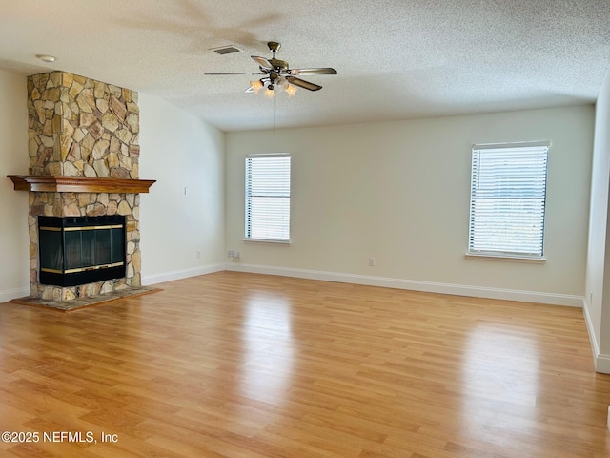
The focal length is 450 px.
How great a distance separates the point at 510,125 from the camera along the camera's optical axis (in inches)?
234

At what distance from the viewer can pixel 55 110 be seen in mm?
5441

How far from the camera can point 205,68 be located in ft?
17.1

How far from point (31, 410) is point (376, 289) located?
15.8 feet

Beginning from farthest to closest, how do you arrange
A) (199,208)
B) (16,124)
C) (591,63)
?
(199,208) → (16,124) → (591,63)

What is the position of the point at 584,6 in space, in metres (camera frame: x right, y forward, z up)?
(1.94, 3.10, 1.54)

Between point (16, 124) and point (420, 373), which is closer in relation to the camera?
point (420, 373)

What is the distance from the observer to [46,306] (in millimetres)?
5227

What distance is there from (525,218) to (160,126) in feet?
17.7

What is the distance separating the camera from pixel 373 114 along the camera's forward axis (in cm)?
655

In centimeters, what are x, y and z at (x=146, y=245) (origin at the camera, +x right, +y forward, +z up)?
(-238, 672, -25)

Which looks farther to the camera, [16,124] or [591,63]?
[16,124]

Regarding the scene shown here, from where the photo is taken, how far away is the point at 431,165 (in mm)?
6453

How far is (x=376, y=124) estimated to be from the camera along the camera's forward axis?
22.5 feet

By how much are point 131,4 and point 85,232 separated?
125 inches

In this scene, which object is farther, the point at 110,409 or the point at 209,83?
the point at 209,83

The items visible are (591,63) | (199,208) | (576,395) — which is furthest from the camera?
(199,208)

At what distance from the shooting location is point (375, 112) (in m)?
6.43

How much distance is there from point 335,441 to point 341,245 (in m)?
4.93

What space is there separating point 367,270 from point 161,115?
13.1 ft

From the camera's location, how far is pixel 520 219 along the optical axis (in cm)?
593

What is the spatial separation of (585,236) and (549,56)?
2.55 m

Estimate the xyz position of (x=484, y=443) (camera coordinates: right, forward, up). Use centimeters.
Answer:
(97, 242, -116)
